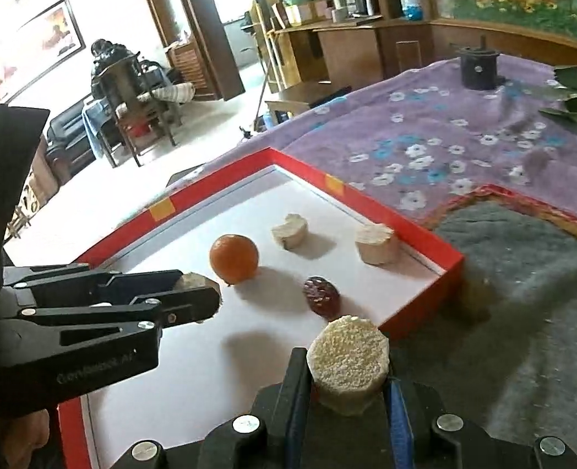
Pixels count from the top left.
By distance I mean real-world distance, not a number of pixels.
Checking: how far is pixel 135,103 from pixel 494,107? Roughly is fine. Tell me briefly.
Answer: 2984 millimeters
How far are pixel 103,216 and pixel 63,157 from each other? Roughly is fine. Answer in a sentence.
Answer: The distance is about 1973 millimeters.
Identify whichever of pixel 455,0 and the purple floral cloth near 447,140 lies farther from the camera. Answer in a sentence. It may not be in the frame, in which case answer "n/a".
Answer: Pixel 455,0 is more distant.
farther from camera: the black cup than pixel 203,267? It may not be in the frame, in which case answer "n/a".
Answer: Yes.
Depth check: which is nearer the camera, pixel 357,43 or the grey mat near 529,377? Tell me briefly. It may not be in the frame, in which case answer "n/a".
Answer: The grey mat near 529,377, by the look of it.
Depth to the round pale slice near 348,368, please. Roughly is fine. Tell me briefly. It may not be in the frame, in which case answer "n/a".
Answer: Estimated at 97 millimeters.
